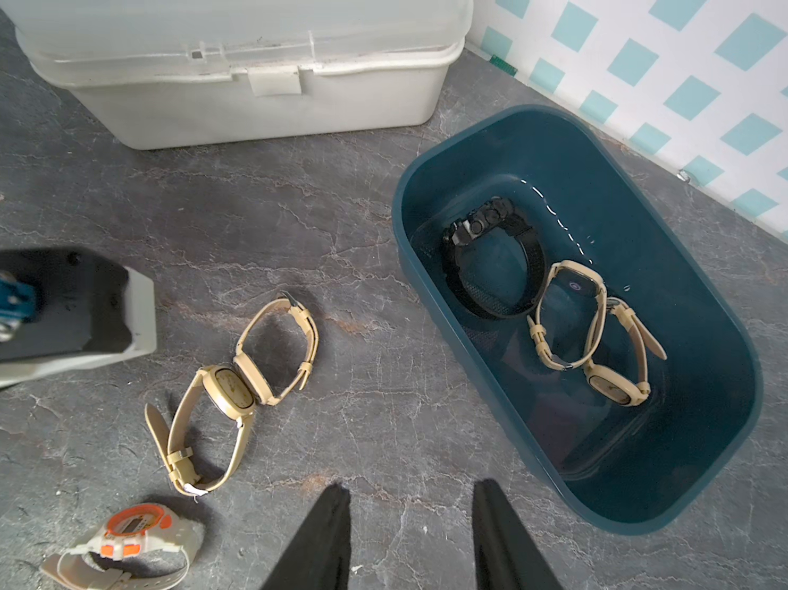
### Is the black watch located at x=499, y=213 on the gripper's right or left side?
right

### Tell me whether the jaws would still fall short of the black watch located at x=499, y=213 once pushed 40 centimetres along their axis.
no

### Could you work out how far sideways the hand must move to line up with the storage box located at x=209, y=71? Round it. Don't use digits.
twelve centimetres to the left

